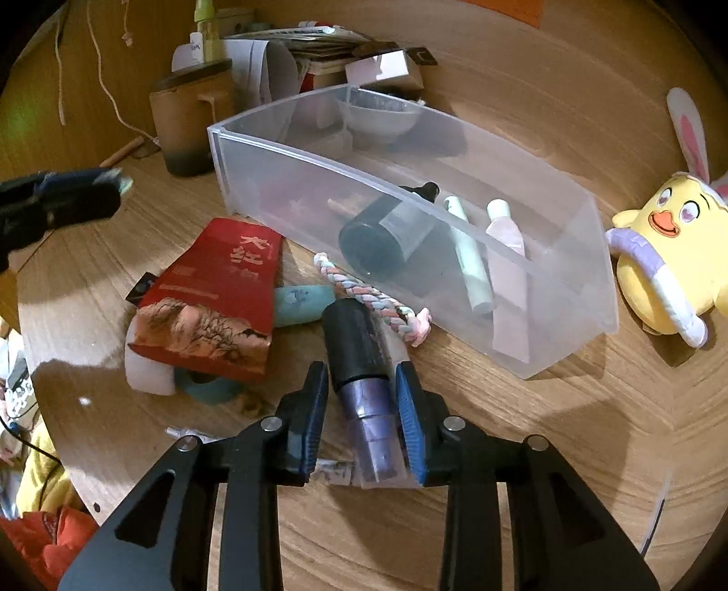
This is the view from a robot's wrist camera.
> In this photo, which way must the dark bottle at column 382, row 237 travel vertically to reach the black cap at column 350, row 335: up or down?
Down.
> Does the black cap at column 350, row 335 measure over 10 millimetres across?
Yes.
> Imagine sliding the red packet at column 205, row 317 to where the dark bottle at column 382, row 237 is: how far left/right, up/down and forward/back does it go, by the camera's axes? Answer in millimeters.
Right 68 millimetres, up 38 millimetres, forward 46 millimetres.
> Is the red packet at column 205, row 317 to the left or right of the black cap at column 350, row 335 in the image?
Left.
